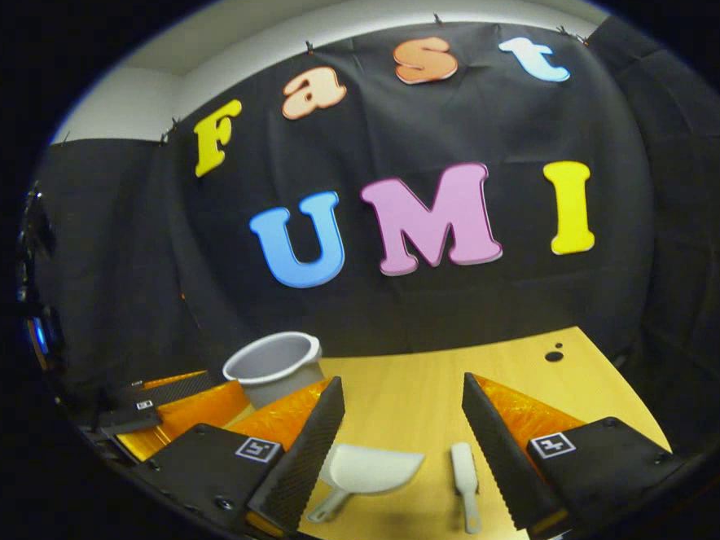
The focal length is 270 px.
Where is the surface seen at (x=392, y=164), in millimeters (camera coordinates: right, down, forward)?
(72, -285, 573)

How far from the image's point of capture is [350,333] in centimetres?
76.8

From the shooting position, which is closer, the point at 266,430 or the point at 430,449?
the point at 266,430

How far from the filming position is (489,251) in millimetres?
579

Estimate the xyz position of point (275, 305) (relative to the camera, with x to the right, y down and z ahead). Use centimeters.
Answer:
(-27.7, 12.9, 81.3)

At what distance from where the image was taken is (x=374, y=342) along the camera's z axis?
758 millimetres

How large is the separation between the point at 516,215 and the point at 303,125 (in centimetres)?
62.2

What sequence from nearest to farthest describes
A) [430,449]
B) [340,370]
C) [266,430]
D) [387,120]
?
[266,430], [430,449], [387,120], [340,370]

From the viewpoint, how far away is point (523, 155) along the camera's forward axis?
0.469 metres

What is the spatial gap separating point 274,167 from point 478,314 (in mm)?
730

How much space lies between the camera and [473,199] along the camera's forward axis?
0.548 m

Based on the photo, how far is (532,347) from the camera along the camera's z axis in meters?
0.569

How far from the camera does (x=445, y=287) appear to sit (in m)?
0.641

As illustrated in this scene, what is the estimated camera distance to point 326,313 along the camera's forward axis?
0.767 meters

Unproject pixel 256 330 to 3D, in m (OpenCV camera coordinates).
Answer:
(-0.387, 0.244, 0.882)

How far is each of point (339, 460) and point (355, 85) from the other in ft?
3.228

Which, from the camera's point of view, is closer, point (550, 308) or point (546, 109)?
point (546, 109)

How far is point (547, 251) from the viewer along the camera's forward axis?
0.535m

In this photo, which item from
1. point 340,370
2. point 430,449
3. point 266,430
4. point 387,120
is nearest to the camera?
point 266,430

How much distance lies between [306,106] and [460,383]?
3.041ft

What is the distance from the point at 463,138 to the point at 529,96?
23.8 centimetres

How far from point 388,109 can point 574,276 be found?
698 millimetres

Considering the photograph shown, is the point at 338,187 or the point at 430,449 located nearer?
the point at 430,449
